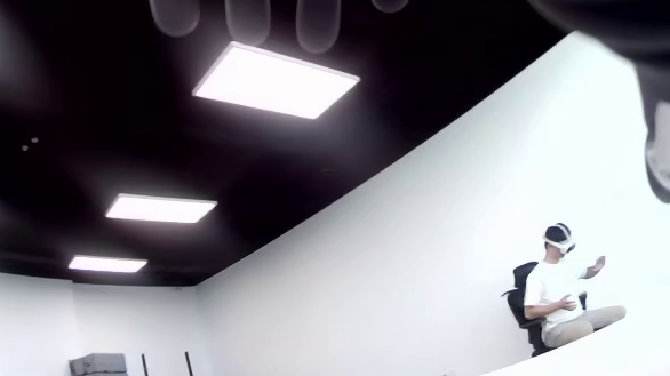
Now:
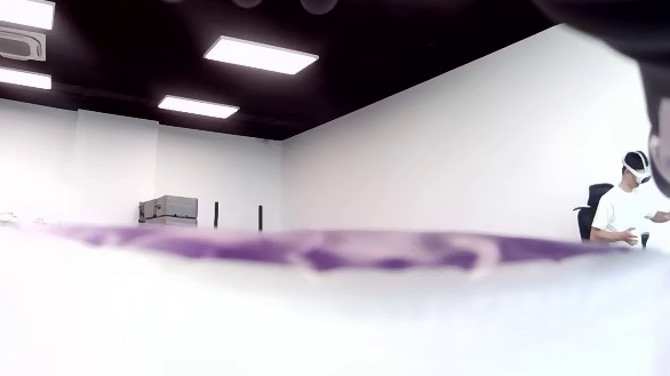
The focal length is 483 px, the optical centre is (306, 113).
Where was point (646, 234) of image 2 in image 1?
[583, 294]
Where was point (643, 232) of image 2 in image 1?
[579, 294]
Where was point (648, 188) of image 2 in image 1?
[575, 253]
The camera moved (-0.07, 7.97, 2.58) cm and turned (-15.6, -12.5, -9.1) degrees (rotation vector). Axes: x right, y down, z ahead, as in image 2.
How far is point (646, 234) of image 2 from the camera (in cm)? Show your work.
Same point in image 1: (583, 294)
Lens distortion: too large to triangulate
Depth ≈ 276.3 cm
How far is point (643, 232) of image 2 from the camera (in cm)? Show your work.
Same point in image 1: (579, 294)
Lens distortion: too large to triangulate
Depth ≈ 276.2 cm
